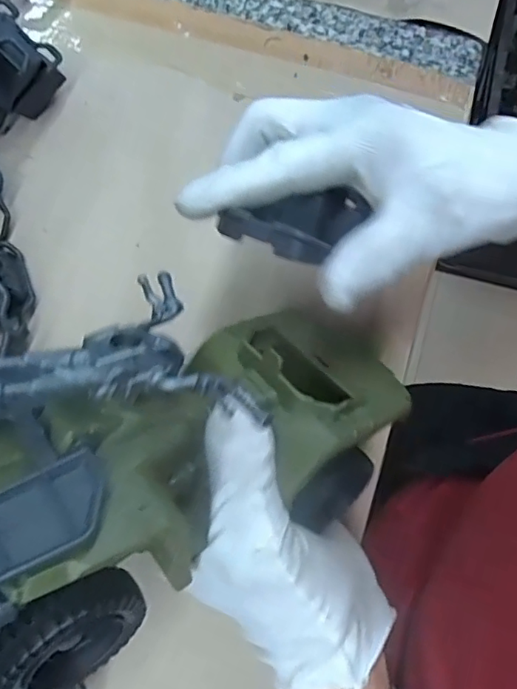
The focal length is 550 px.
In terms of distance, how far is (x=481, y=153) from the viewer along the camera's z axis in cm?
22.2

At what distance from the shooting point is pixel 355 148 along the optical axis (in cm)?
21.6

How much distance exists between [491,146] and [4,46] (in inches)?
10.98

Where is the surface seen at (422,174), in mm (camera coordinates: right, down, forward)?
(66, -69, 216)

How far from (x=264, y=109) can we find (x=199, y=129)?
0.15m

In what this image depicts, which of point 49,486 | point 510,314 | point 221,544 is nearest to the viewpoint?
point 49,486

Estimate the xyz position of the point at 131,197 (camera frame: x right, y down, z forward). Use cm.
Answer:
(-8.4, -9.8, 36.6)

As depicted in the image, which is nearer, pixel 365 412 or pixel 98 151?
pixel 365 412

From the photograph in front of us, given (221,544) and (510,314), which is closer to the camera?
(221,544)

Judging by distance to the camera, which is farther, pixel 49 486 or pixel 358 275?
pixel 358 275

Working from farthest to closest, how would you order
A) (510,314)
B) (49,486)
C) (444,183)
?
(510,314), (444,183), (49,486)

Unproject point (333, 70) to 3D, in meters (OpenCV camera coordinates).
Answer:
(0.054, -0.196, 0.383)

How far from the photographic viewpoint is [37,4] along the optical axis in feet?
1.34

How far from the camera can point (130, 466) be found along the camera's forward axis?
6.48 inches

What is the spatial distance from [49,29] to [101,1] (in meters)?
0.04

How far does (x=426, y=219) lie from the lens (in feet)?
0.71

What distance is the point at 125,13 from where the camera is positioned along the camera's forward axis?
0.40 meters

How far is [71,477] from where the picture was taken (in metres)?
0.16

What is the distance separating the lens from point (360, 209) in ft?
0.76

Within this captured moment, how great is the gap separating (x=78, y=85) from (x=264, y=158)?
0.23 metres

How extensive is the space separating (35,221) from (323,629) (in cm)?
29.2

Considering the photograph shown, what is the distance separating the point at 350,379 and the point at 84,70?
0.31m

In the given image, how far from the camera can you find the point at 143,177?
370 millimetres
